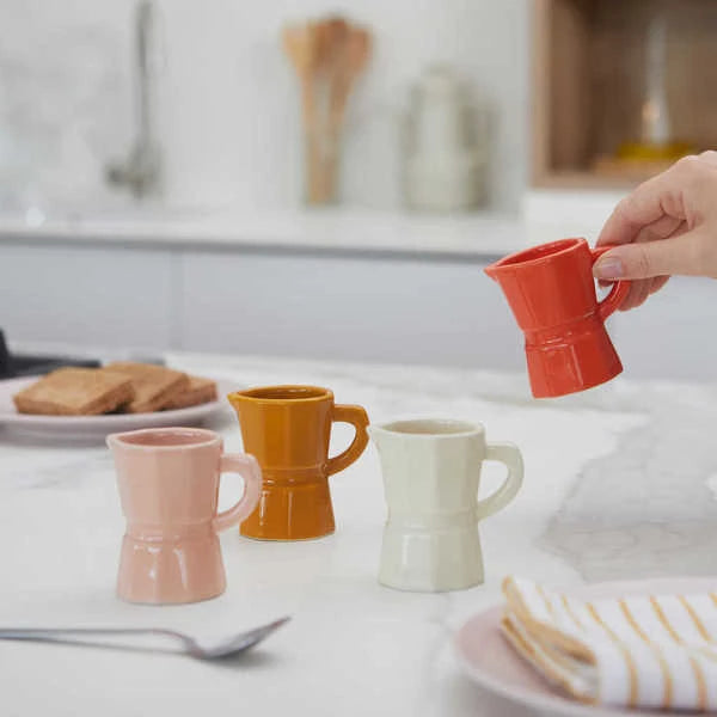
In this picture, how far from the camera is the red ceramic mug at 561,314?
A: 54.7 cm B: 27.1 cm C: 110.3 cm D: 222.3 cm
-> C
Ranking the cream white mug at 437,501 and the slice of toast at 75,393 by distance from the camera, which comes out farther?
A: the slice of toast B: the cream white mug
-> A
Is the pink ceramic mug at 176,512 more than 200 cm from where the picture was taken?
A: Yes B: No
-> B
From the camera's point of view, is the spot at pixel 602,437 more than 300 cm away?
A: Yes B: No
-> B
